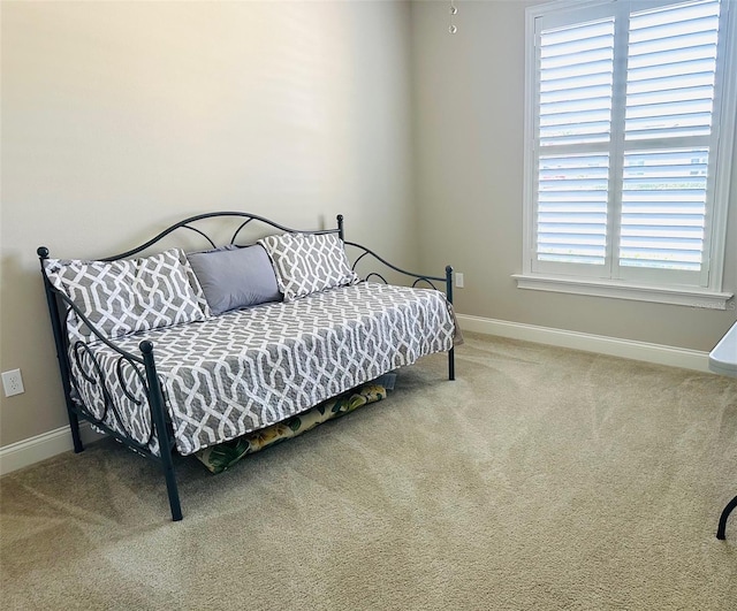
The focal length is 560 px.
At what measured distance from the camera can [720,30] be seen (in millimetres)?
2809

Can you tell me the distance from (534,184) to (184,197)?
220 centimetres

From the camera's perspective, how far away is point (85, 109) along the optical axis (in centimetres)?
256

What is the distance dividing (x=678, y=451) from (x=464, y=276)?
2.11 m

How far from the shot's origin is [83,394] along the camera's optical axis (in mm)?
2430

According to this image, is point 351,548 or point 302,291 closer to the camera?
point 351,548

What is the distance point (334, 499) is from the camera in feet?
6.92

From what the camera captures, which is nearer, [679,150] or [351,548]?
[351,548]

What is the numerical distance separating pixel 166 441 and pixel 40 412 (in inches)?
38.0

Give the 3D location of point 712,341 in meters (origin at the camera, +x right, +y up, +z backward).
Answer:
(1.95, -0.20, -3.15)

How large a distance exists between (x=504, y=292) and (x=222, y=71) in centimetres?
233

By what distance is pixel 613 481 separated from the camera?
2.13 meters

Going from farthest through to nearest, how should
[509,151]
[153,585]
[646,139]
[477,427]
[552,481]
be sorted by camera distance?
[509,151] > [646,139] > [477,427] > [552,481] > [153,585]

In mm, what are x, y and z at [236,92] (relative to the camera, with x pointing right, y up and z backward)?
(-740, 1196, -3119)

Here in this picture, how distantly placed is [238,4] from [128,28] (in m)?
0.67

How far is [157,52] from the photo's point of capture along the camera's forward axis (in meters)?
2.77

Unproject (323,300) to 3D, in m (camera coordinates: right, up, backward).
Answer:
(-0.25, 0.03, -3.06)

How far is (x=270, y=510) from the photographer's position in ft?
6.79

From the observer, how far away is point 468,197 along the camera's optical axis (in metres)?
4.02

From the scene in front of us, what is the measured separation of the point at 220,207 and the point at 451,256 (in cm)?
183

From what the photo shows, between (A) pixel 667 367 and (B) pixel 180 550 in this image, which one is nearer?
(B) pixel 180 550

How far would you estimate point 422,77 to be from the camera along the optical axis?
13.4 ft

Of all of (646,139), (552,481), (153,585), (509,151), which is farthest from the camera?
(509,151)
